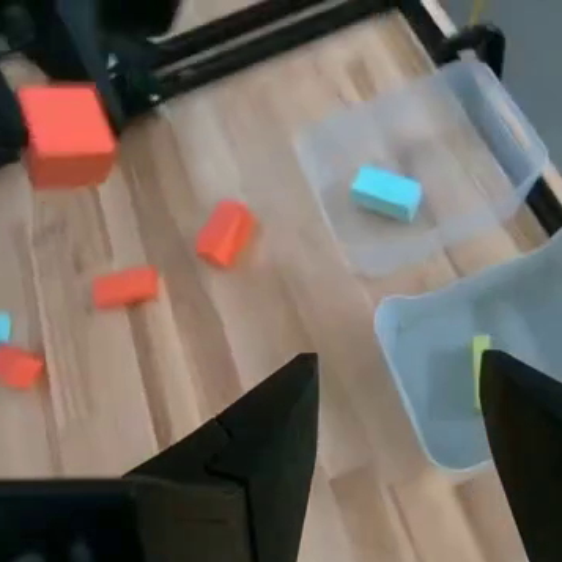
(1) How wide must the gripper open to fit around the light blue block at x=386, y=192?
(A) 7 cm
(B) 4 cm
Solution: (B) 4 cm
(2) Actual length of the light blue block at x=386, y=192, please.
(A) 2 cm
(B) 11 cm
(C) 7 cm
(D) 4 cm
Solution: (C) 7 cm
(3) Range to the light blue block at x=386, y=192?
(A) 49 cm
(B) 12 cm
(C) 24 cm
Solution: (A) 49 cm
